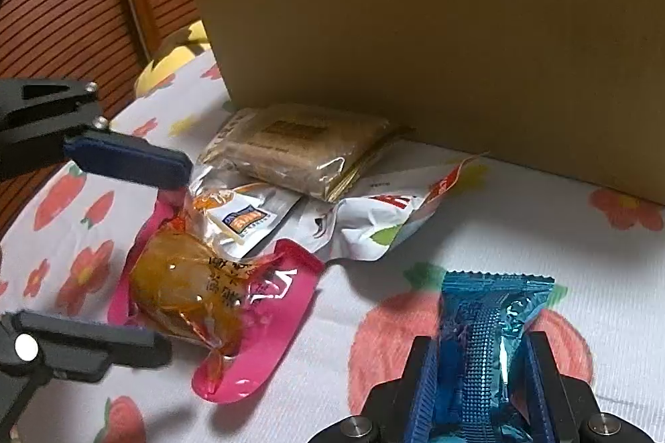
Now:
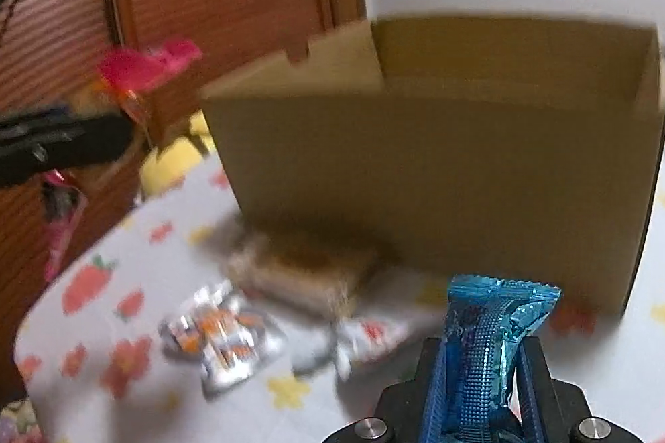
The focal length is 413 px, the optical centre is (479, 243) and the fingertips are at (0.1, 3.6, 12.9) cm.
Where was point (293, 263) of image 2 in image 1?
[282, 133]
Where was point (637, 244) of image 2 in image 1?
out of view
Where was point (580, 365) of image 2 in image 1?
[649, 265]
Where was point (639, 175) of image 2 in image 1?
out of view
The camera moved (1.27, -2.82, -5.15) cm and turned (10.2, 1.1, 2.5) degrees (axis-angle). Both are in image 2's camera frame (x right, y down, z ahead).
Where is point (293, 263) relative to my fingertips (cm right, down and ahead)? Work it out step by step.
Match in image 1: (282, 133)
Lens distortion: too large to triangulate
Estimated depth: about 23.9 cm
Right of the camera: about -11.6 cm
Down from the camera: about 1.2 cm
Offset = (right, down, depth) - fingertips = (-11.6, 1.2, 23.9) - (0.1, 3.6, 12.9) = (-11.7, -2.4, 11.0) cm
Between the fingers? no
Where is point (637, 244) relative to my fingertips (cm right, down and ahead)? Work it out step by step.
Match in image 1: out of view, so can't triangulate
Estimated depth: about 18.4 cm
Right of the camera: about 7.4 cm
Down from the camera: about 0.1 cm
Offset = (right, down, depth) - fingertips = (7.4, 0.1, 18.4) - (0.1, 3.6, 12.9) = (7.3, -3.5, 5.5) cm
Between the fingers? no
